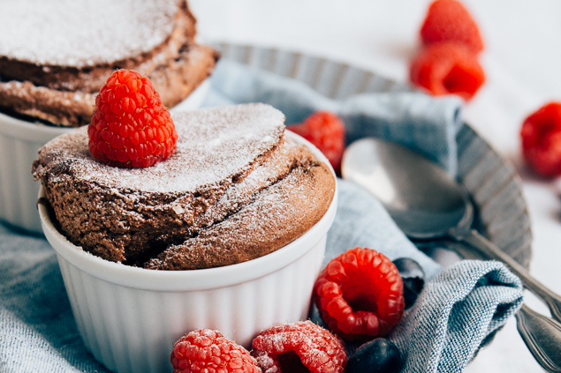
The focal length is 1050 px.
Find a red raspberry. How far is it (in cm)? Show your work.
Location: (131, 123)
Edges: (119, 69), (140, 166)
Size in pixels = √((140 - 119)² + (166 - 69)²) = 99 px
Physical size ≈ 2.5 cm
Distance = focal length · physical size / size in pixels = 1050 · 2.5 / 99 = 26.5 cm
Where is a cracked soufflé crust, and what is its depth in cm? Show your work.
Location: (192, 193)
Edges: (51, 206), (332, 180)
Size in pixels = √((332 - 51)² + (206 - 180)²) = 282 px
Physical size ≈ 7.0 cm
Distance = focal length · physical size / size in pixels = 1050 · 7.0 / 282 = 26.1 cm
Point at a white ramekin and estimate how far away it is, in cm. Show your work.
Location: (184, 299)
Edges: (75, 315), (316, 275)
Size in pixels = √((316 - 75)² + (315 - 275)²) = 244 px
Physical size ≈ 6.2 cm
Distance = focal length · physical size / size in pixels = 1050 · 6.2 / 244 = 26.7 cm
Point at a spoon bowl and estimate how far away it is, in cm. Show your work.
Location: (408, 187)
Edges: (348, 146), (467, 227)
Size in pixels = √((467 - 348)² + (227 - 146)²) = 144 px
Physical size ≈ 4.8 cm
Distance = focal length · physical size / size in pixels = 1050 · 4.8 / 144 = 35.0 cm
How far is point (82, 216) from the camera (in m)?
0.260
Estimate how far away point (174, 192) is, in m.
0.257
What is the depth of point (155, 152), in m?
0.267
